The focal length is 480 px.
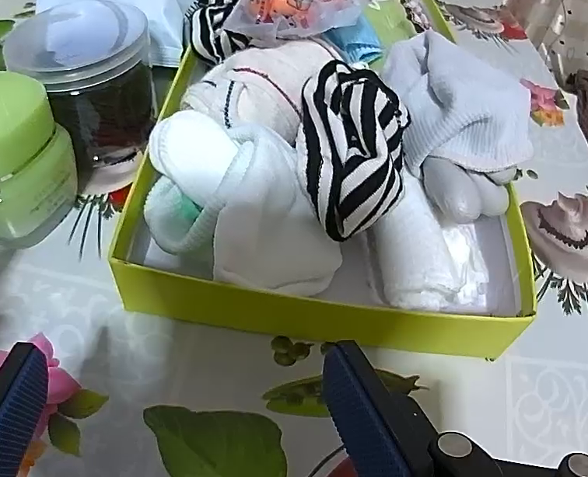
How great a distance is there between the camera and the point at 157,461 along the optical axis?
13.4 cm

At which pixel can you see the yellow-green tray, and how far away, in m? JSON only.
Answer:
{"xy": [309, 310], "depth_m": 0.151}

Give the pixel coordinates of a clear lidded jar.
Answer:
(87, 61)

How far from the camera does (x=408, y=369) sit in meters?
0.165

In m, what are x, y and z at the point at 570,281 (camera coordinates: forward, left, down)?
(0.200, -0.134, 0.021)

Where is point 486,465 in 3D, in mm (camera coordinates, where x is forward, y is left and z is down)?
(74, -36, 40)

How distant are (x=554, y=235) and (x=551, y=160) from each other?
0.059m

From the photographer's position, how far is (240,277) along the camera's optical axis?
0.150 metres

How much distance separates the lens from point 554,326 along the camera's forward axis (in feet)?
0.607

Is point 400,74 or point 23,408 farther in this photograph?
point 400,74

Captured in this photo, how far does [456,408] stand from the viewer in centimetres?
15.8

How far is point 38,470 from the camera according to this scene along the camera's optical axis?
125 mm

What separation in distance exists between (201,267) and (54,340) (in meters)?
0.060

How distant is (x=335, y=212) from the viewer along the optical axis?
156 mm

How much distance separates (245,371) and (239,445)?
0.026 meters

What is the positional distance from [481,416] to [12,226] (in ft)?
0.623

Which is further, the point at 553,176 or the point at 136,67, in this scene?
the point at 553,176

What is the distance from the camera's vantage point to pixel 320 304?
147 mm

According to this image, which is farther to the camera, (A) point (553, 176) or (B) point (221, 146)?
(A) point (553, 176)
